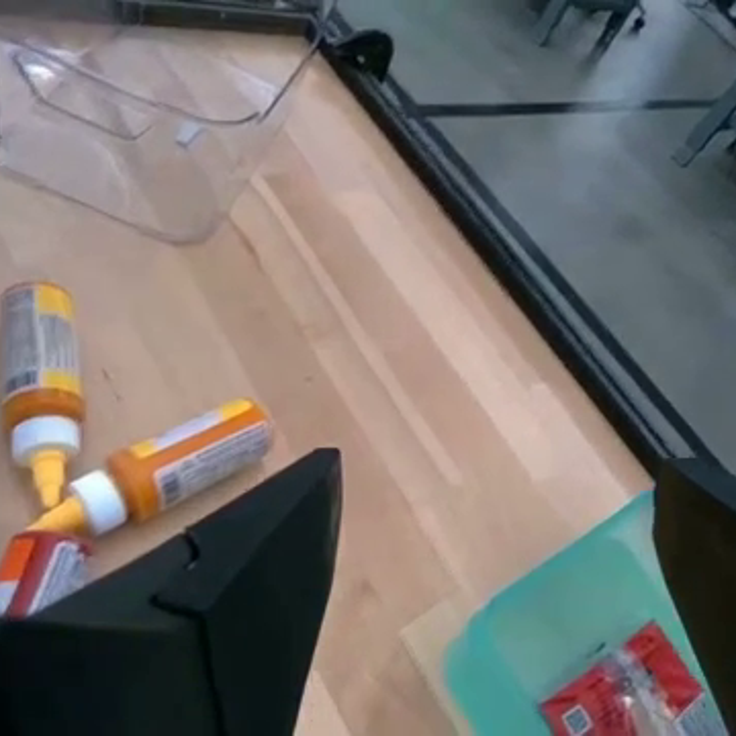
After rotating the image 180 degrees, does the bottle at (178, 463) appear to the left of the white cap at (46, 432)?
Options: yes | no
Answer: yes
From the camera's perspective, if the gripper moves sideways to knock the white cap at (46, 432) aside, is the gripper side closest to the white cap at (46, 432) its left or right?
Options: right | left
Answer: left
